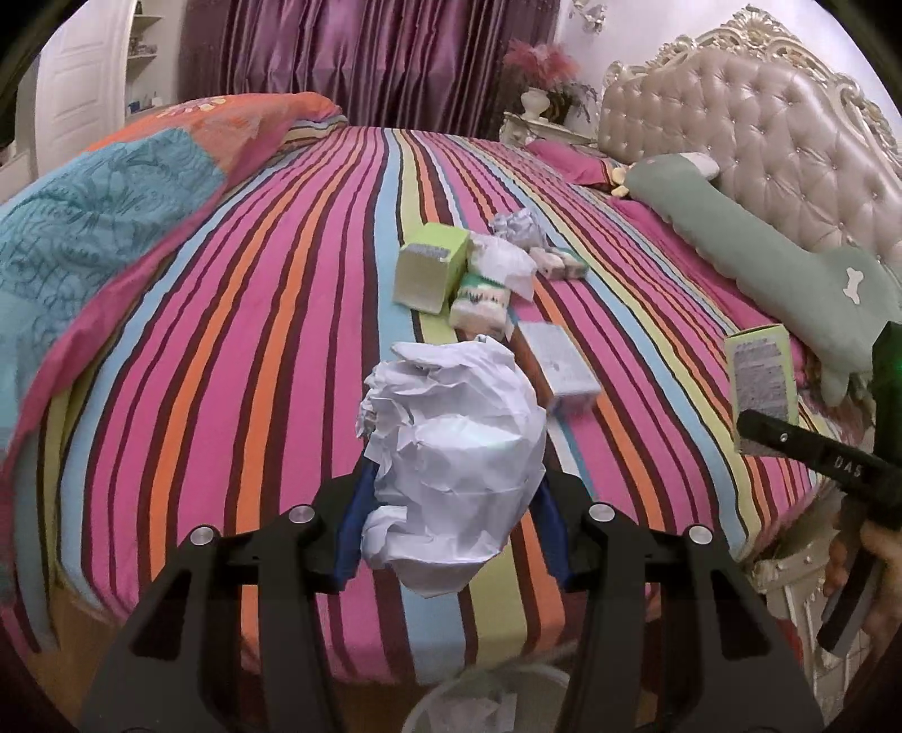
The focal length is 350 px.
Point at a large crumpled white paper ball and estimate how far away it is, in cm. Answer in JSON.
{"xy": [451, 463], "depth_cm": 7.8}
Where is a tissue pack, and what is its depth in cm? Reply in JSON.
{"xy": [480, 305], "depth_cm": 31.2}
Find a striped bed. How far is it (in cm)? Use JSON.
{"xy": [254, 339], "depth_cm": 26.3}
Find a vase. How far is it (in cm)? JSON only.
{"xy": [536, 107], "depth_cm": 165.4}
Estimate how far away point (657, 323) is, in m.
0.406
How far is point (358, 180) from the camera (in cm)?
58.1
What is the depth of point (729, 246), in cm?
50.6
